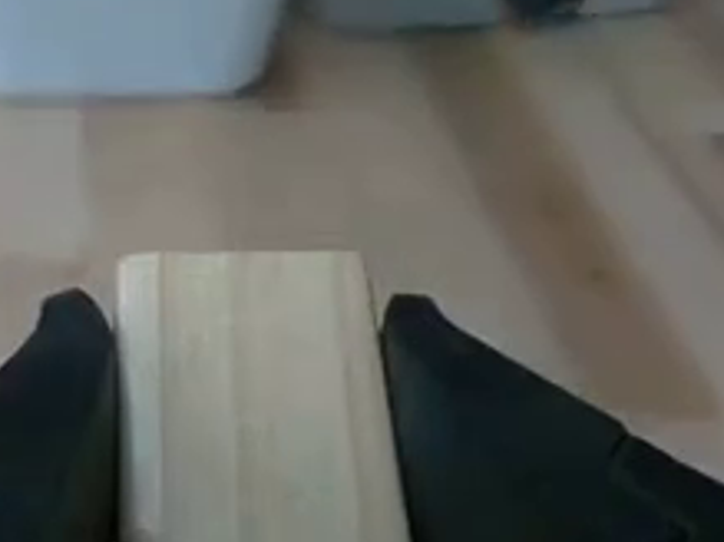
Q1. Which is further off, the tan oblong block at pixel <249, 507> or the point at <312, 219>? Use a full sentence.
A1. Seen from the camera, of the tan oblong block at pixel <249, 507> and the point at <312, 219> the further one is the point at <312, 219>.

Q2. Guess how far the point at <90, 375> is from the lens. In centimetres, please. No need to be exact. Use a full sentence.
A2. Measured from the camera, the point at <90, 375> is 8 cm away.

Q3. How far is the point at <117, 325> from where the picture was taken in centimetres? No need to be exact. Use a full sentence.
A3. The point at <117, 325> lies at roughly 10 cm from the camera.

Q4. Where along the depth axis is the point at <398, 64>, counting from the camera in centimetres? No need to be exact. Use a full sentence.
A4. In this image, the depth of the point at <398, 64> is roughly 45 cm.

Q5. Find the distance between the point at <94, 24> and the camera. In centimetres, please. No need to be exact. Use a full sentence.
A5. The distance from the camera to the point at <94, 24> is 36 cm.

Q6. Is the separation between the point at <157, 180> and the camera under 90 cm?
A6. yes

Q7. Work out how far the point at <659, 4> is from the camera's viewpoint. In centimetres, please. No need to be exact. Use a full sentence.
A7. The point at <659, 4> sits 52 cm from the camera.

